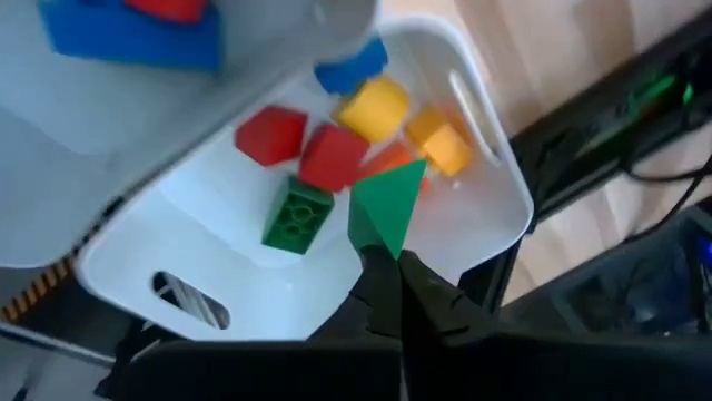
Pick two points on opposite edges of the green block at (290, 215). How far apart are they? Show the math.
True span ≈ 3.3 cm
Edge pixels: (273, 208), (320, 229)
Span in the image = √((320 − 273)² + (229 − 208)²) = 51 px
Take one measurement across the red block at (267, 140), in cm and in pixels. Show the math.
True span ≈ 3.5 cm
Edge pixels: (262, 164), (276, 106)
Span in the image = √((276 − 262)² + (164 − 106)²) = 60 px
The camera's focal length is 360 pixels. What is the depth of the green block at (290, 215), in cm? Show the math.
Depth = focal length × true span / span in the image = 360 × 3.3 / 51 = 23.3 cm
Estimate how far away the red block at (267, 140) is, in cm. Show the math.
Depth = focal length × true span / span in the image = 360 × 3.5 / 60 = 21.0 cm
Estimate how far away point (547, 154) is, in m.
0.236
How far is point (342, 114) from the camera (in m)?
0.194
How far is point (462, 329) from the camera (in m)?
0.061
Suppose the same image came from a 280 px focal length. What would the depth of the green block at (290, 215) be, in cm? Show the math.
Depth = focal length × true span / span in the image = 280 × 3.3 / 51 = 18.1 cm
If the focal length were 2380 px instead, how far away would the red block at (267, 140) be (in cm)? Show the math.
Depth = focal length × true span / span in the image = 2380 × 3.5 / 60 = 138.8 cm
